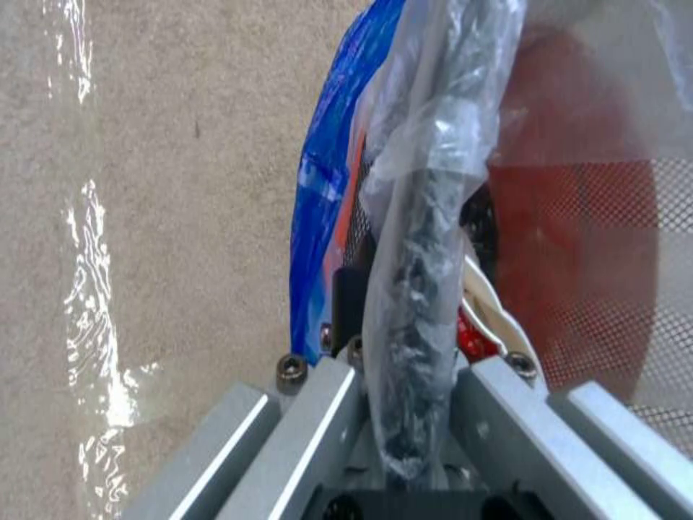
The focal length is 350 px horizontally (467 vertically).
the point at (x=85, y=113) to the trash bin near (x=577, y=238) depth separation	15.1 cm
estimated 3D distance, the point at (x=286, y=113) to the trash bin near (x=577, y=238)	33.8 cm
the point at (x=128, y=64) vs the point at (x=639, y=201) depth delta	20.0 cm
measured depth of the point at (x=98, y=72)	38.0 cm
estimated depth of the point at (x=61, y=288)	34.7 cm
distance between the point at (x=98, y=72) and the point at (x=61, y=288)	17.8 cm
